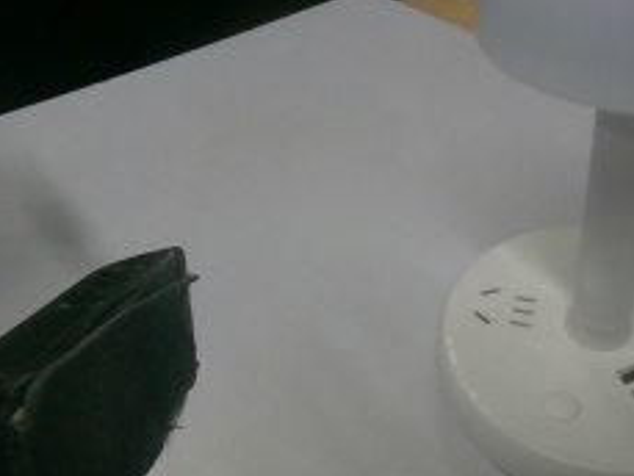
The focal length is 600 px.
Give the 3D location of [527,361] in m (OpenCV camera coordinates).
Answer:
(0.074, 0.043, 0.202)

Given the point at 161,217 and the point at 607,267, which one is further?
the point at 161,217

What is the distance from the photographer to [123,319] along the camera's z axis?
75mm

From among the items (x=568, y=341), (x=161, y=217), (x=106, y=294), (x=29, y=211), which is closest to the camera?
(x=106, y=294)

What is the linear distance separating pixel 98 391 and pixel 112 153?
0.359 meters

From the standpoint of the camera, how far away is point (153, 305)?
80 millimetres

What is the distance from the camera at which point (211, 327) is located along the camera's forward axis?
0.281 m

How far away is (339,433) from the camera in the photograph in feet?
0.751

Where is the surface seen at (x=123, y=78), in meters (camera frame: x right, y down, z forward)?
(-0.144, -0.121, 0.490)

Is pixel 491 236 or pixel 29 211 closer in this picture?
pixel 491 236

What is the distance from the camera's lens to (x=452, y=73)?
426 millimetres

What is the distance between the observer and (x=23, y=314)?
1.015 feet

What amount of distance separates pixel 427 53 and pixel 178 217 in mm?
233

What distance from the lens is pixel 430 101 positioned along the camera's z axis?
0.402 metres

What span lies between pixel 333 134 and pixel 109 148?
0.145 meters

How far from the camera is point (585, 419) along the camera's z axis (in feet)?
0.597

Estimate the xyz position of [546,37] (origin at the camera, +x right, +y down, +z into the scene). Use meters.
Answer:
(0.047, -0.042, 0.118)

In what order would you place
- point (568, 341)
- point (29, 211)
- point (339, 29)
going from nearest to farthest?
point (568, 341)
point (29, 211)
point (339, 29)

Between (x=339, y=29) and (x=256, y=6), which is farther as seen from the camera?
(x=256, y=6)

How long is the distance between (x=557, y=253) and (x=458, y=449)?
0.089 meters

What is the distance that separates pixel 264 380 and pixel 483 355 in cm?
9.3

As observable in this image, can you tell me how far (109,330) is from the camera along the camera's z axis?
0.072 meters

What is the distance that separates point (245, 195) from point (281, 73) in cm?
14.7
